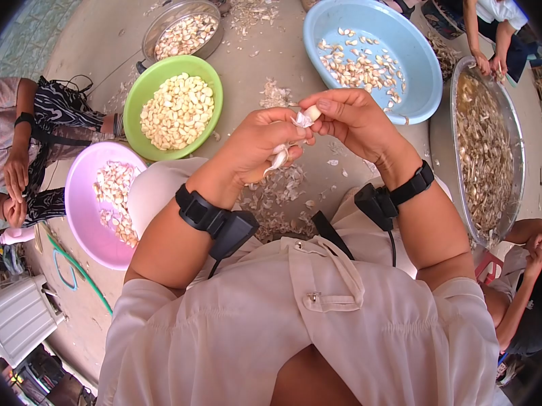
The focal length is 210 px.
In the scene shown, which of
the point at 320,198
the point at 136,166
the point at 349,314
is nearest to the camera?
the point at 349,314

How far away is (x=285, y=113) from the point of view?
0.220m

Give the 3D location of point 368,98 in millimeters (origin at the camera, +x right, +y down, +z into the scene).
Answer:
(113, -122, 199)

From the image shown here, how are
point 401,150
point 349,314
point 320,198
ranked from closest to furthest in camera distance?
1. point 349,314
2. point 401,150
3. point 320,198

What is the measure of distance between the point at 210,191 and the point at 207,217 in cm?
3.0

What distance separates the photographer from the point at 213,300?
166 mm

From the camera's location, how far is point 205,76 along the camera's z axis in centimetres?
54.7

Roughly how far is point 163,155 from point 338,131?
52.2cm

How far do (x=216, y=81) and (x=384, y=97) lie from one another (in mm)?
568

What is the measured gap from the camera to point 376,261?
1.037ft

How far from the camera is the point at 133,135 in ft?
1.770

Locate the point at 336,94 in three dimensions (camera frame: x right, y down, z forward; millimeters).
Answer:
(76, -125, 207)

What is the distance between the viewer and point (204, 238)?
0.778 feet

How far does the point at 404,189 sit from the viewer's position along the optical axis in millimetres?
220

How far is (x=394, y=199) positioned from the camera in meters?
0.236

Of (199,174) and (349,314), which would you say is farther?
(199,174)

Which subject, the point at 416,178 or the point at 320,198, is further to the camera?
the point at 320,198

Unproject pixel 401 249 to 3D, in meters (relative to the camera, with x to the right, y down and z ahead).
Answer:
(0.218, 0.078, 0.291)

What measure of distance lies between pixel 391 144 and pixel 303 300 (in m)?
0.188

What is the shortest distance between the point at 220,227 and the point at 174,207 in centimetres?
6.2

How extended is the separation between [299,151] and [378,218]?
0.456 feet

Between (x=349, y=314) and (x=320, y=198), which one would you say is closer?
(x=349, y=314)

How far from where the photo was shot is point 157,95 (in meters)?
0.549
